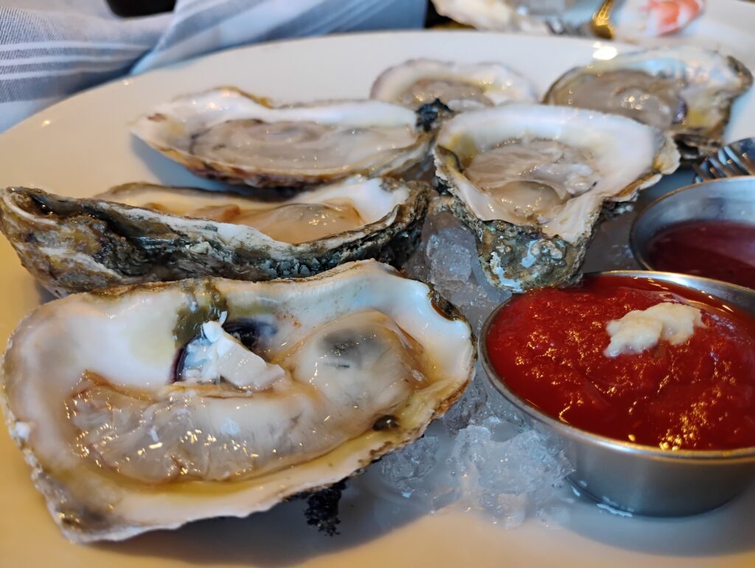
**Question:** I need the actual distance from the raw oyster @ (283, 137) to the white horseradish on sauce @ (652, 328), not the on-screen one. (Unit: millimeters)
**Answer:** 138

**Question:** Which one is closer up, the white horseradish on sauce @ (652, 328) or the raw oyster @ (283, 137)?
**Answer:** white horseradish on sauce

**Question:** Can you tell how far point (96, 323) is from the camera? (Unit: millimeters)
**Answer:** 205

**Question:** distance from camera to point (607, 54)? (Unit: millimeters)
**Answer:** 343

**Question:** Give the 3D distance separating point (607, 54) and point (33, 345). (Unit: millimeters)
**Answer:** 230

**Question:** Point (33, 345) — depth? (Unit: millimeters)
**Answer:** 197

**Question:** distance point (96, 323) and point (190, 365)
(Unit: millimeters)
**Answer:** 21

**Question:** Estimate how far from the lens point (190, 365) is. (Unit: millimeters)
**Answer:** 208

